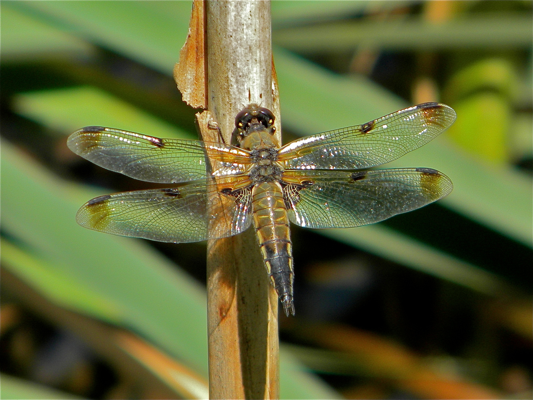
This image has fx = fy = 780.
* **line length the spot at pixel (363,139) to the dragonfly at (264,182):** 0.02 m
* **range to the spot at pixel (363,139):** 0.16 m
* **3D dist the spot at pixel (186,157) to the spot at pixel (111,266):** 0.03 m
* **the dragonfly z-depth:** 0.15 m
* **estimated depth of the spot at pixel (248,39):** 0.12 m
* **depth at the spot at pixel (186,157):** 0.15 m
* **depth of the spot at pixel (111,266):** 0.16 m
